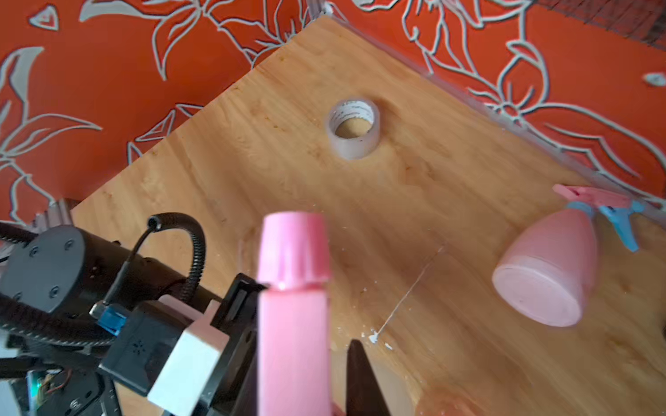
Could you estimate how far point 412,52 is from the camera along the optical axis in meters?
0.592

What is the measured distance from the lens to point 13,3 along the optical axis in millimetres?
396

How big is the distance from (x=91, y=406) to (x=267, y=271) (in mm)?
571

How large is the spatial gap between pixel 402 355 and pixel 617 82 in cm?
40.2

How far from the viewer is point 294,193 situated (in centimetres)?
52.0

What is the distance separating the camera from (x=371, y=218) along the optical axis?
18.79 inches

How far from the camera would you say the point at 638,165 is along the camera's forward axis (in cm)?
41.5

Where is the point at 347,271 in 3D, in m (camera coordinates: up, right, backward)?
(-0.086, 0.020, -0.453)

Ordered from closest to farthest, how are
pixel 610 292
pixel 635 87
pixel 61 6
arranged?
pixel 635 87 → pixel 610 292 → pixel 61 6

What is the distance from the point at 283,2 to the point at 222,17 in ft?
0.519

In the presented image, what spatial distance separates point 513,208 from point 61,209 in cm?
86.8

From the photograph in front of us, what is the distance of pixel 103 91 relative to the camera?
54.8cm

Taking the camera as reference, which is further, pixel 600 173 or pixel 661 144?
pixel 600 173

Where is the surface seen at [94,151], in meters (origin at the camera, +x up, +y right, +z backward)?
(0.117, -0.523, -0.609)

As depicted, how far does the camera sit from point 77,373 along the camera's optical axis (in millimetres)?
455

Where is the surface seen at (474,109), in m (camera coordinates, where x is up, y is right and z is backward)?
(0.161, 0.244, -0.527)

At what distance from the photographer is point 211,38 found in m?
0.620

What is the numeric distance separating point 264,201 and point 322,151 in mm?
135

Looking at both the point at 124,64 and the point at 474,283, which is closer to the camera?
the point at 474,283

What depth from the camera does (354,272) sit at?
1.477 ft

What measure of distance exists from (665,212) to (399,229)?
0.340 metres

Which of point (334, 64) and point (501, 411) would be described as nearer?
point (501, 411)

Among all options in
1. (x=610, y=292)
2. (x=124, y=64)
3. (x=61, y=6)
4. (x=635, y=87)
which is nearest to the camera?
(x=635, y=87)
